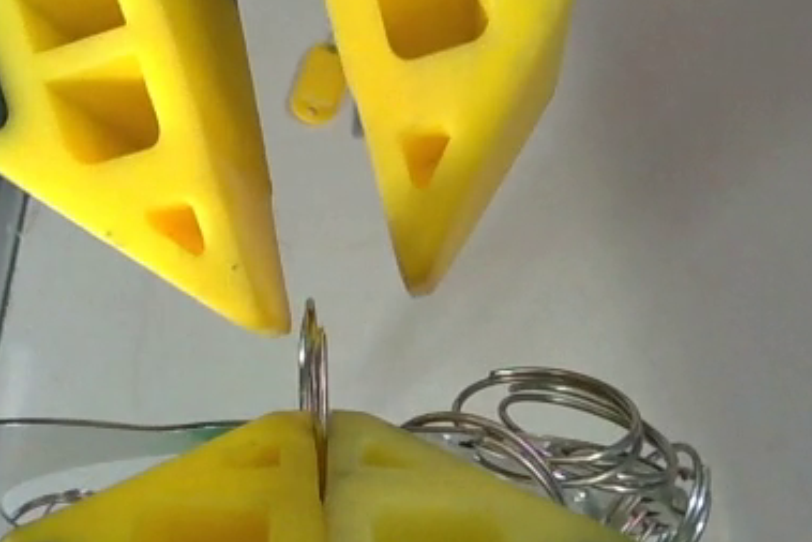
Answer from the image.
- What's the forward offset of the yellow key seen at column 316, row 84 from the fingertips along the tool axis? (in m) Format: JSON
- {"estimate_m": 0.296}
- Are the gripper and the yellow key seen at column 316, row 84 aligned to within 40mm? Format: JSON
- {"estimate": false}
